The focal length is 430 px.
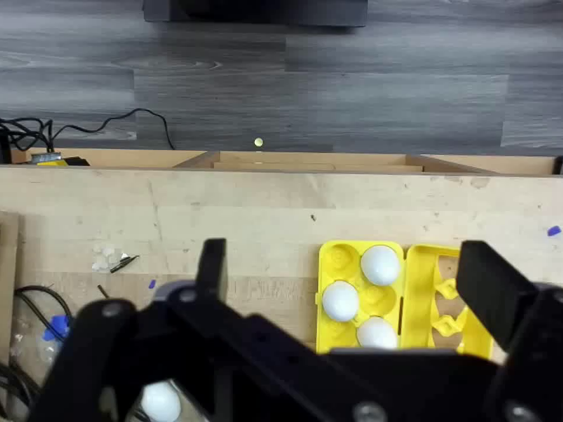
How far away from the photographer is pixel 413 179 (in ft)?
1.776

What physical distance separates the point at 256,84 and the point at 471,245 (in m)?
1.342

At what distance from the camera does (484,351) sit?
0.537 metres

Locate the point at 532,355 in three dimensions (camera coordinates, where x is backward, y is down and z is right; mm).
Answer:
(-90, 29, 51)

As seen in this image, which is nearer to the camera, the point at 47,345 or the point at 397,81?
the point at 47,345

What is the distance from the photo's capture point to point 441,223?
552mm

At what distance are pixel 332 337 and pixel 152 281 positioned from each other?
0.247 m

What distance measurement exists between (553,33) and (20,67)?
5.669 ft

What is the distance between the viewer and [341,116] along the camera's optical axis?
144.8 centimetres

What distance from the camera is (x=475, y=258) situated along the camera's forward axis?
15.2 cm

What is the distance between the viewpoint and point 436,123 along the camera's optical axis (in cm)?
146.2

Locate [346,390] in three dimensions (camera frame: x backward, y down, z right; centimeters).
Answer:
(-7.5, 3.1, 1.1)

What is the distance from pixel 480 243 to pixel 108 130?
1.467 meters

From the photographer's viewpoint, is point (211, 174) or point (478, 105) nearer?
point (211, 174)

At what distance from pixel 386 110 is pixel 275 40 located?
430mm

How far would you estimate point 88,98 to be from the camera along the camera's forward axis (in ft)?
4.634

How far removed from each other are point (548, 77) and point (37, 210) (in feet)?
5.075

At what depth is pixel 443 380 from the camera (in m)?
0.090

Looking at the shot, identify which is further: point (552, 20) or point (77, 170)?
point (552, 20)

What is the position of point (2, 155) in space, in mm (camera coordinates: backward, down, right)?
(-742, -99, -495)

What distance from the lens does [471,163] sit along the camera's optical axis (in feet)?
4.482
